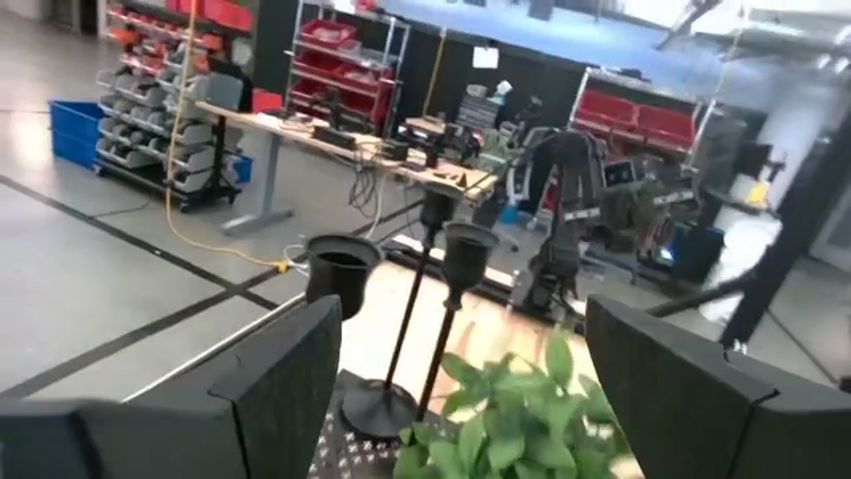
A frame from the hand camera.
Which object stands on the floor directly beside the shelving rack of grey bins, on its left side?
A blue bin stands on the floor to the left of the rack of grey bins.
how much further forward from the gripper tips to the black candle stick holders near (452, 253)
(Unit: meters) Round it. Leave out the unit.
0.11
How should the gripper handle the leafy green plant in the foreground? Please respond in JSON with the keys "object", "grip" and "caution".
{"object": "leafy green plant", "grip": "Hold it gently by its base or container, if one can be reached, rather than by the leaves.", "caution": "Move slowly and avoid crushing or tearing the leaves."}
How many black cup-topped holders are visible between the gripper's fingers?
There are three black cup-topped holders visible.
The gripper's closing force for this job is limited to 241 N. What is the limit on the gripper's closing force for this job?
241 N
